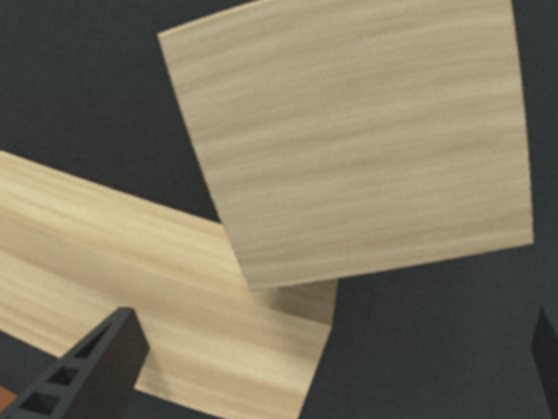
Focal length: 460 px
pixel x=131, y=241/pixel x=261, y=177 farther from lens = pixel x=131, y=241
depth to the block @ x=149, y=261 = 3.7 inches
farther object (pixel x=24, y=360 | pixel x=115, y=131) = pixel x=24, y=360
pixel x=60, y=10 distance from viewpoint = 3.7 inches
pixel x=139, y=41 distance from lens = 3.7 inches
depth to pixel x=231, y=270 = 3.8 inches
